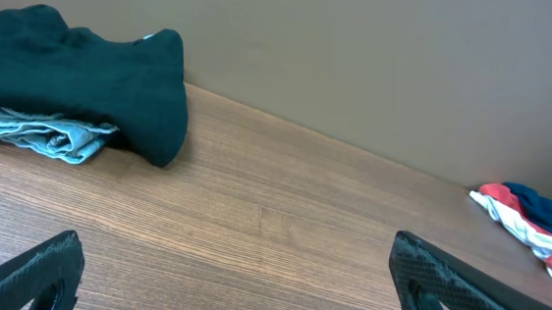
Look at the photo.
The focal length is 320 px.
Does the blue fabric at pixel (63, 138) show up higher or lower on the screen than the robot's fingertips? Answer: Higher.
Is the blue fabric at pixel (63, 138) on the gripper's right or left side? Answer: Left.
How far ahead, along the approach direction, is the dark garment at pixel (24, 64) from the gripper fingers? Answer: ~26.0 cm.
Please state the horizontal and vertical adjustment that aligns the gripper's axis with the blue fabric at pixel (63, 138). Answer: Left 18.3 cm, down 7.7 cm.
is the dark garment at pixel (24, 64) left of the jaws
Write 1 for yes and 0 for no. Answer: 1
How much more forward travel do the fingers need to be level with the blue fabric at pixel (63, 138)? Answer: ~22.3 cm.
